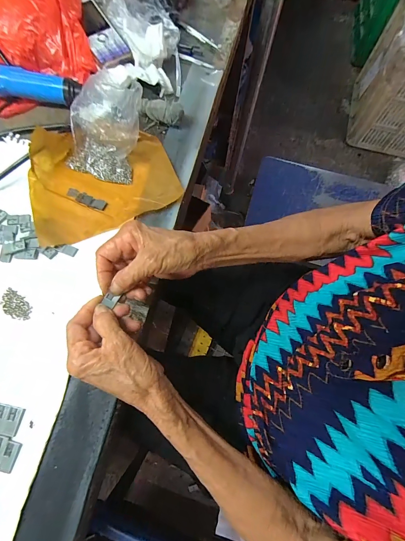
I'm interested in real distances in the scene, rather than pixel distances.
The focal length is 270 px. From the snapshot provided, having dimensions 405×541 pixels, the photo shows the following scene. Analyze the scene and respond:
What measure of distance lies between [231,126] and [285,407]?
1235 mm

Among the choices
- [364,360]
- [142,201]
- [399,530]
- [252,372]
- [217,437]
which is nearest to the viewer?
[399,530]

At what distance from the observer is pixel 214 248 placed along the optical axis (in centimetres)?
28.6

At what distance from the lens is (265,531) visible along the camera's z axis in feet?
0.68

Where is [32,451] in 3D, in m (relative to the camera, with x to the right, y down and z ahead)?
(-0.168, 0.180, 0.245)

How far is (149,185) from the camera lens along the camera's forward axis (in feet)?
1.25

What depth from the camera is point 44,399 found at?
26.6cm

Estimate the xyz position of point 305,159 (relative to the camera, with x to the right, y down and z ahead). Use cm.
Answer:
(47.2, -49.8, 135.9)

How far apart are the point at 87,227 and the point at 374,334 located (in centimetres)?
33.5

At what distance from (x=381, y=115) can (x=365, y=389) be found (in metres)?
1.41

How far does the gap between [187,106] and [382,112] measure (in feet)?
3.77

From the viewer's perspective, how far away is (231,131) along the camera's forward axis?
126.6 cm

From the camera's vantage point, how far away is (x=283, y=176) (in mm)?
1132

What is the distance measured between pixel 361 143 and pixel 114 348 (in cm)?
156.4

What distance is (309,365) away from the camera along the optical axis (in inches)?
10.40

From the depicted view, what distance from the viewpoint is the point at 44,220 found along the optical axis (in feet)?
1.16

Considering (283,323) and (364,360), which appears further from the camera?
(283,323)

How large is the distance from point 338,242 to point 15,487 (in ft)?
1.40

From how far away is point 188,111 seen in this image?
1.482 feet

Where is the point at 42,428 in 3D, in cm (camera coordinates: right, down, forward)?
(-16.1, 16.1, 25.3)

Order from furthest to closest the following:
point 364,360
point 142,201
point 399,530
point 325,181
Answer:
1. point 325,181
2. point 142,201
3. point 364,360
4. point 399,530

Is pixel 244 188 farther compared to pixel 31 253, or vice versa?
pixel 244 188

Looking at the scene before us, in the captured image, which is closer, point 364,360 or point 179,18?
point 364,360
